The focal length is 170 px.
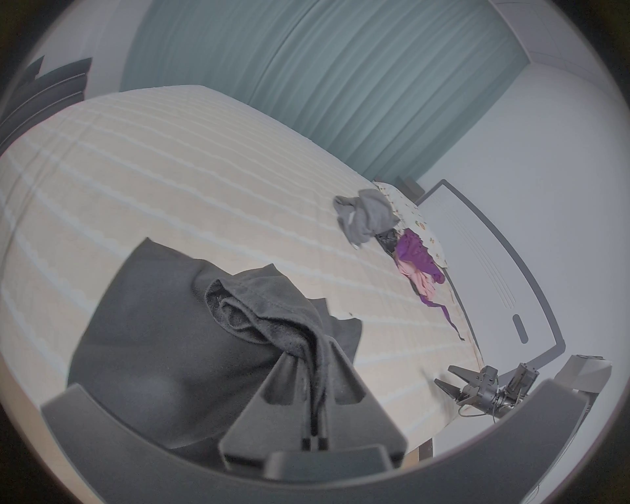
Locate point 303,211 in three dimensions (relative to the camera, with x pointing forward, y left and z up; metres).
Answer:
(0.415, 0.028, 0.103)

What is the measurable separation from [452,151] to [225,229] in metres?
1.972

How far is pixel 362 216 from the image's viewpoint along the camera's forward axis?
459mm

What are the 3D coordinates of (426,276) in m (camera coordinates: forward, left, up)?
(0.527, -0.393, -0.084)

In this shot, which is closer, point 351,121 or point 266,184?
point 266,184

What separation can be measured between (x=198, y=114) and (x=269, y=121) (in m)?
0.523

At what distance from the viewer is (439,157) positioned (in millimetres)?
1317

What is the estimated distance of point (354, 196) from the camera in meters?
0.747

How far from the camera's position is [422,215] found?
126.9cm

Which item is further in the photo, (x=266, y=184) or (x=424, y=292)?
(x=424, y=292)

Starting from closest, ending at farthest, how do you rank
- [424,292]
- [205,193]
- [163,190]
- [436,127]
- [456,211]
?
[163,190], [205,193], [424,292], [456,211], [436,127]

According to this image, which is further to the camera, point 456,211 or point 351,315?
point 456,211

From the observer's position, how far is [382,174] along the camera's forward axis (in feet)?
5.010

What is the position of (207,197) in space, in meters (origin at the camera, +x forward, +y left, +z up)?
(0.266, 0.191, 0.098)

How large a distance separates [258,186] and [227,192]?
86 mm

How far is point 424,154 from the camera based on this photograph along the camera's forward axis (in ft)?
4.345

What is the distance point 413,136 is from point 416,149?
0.133m

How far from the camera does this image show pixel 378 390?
0.752 ft

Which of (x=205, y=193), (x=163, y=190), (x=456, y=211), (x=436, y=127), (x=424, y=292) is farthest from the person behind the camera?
(x=436, y=127)

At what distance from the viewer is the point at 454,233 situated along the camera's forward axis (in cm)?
97.0

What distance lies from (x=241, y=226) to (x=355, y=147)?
1.471m

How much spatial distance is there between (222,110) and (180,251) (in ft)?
2.620

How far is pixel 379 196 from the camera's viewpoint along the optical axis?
0.501m
